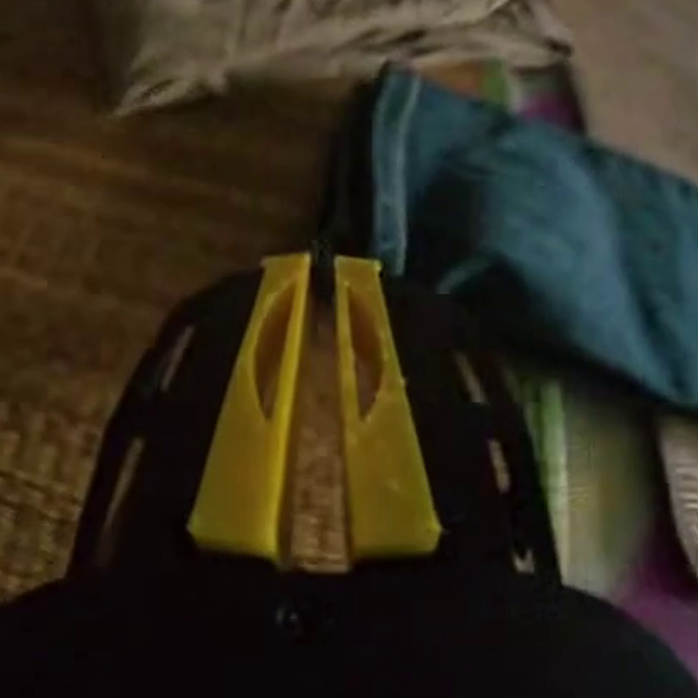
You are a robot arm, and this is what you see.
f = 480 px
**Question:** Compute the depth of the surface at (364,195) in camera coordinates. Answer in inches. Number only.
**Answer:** 10.1

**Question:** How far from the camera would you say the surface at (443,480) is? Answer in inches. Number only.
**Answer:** 2.9

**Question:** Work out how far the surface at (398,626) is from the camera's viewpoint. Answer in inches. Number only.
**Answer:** 2.1

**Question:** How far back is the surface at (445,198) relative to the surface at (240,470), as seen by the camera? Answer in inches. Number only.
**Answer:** 8.4

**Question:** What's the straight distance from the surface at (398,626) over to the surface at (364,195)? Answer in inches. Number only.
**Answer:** 9.3

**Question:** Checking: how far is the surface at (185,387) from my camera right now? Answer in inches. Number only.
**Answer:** 3.4

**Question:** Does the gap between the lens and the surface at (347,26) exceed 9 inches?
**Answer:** Yes

